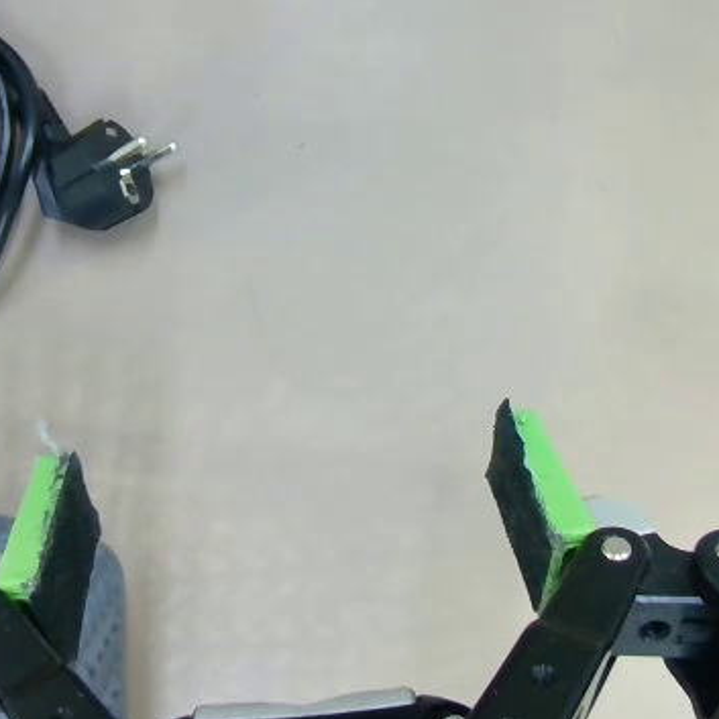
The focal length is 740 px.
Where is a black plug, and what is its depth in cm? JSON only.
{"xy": [94, 174], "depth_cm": 25.3}
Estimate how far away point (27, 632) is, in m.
0.082
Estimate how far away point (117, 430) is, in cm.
28.5
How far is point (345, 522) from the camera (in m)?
0.282
